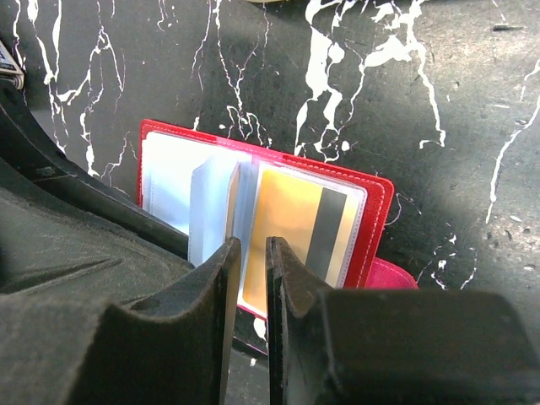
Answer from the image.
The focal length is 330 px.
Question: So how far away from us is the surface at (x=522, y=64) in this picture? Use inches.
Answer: 5.0

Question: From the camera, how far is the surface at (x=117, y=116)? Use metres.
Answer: 0.224

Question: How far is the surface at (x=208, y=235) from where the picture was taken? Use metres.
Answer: 0.145

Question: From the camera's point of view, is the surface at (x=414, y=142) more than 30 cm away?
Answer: No.

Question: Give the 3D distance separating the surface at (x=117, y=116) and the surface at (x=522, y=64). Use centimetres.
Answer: 22.4

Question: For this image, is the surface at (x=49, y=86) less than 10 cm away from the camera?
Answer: No.

